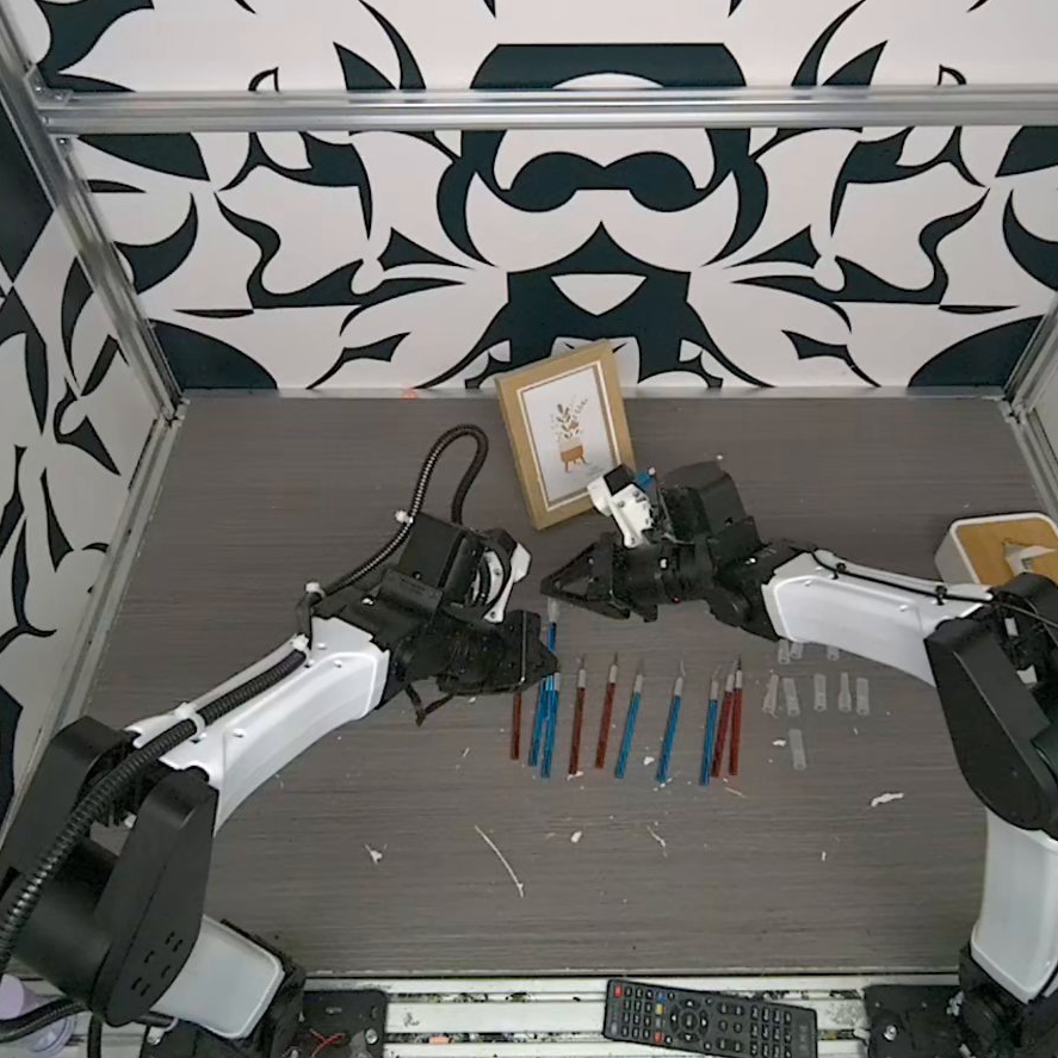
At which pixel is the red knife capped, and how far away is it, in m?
(601, 743), 0.922 m
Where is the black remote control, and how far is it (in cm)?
(645, 1012), 76.1 cm
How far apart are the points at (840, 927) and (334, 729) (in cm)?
51.8
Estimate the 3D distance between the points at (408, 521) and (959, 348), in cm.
86.0
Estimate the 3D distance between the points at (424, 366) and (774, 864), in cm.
75.9
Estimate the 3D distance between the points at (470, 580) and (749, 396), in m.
0.67
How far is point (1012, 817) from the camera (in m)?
0.54
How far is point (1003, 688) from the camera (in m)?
0.52
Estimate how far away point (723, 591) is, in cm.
74.6
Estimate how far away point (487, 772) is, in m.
0.91
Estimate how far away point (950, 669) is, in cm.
52.7
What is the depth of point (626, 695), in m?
0.95
